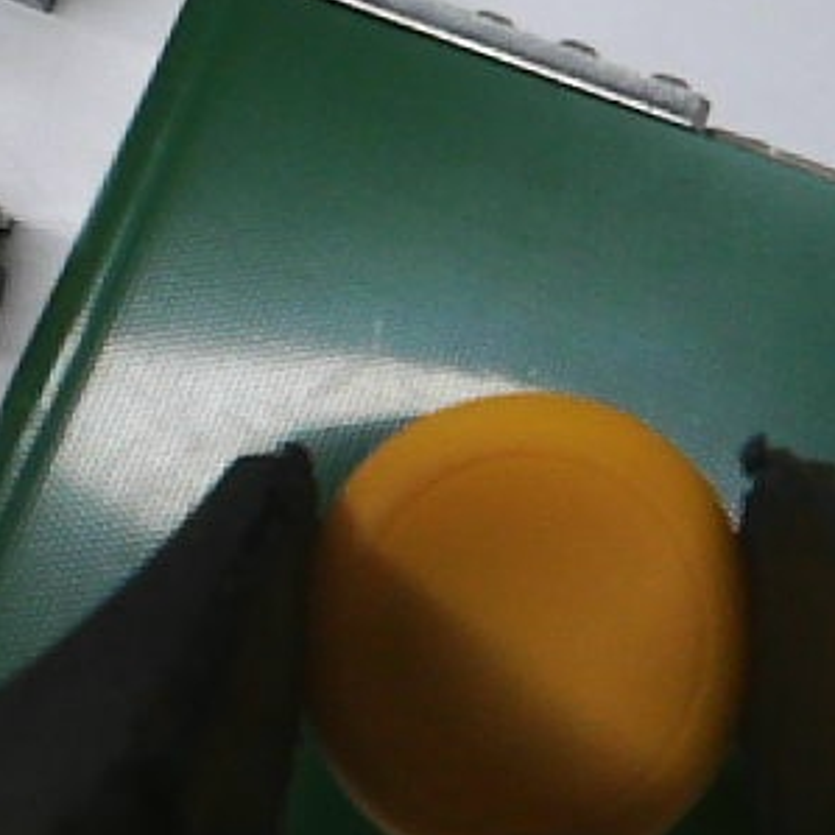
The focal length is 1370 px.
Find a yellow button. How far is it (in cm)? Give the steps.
Pixel: (523, 587)
Edge pixels: (311, 638), (744, 638)
Size in the image = 744 - 311 = 433 px
Physical size: about 3.8 cm
Depth = focal length * physical size / size in the image = 1370 * 3.8 / 433 = 12.0 cm
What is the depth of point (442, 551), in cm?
11.8
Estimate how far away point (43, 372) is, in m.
0.188
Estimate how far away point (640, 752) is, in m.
0.115
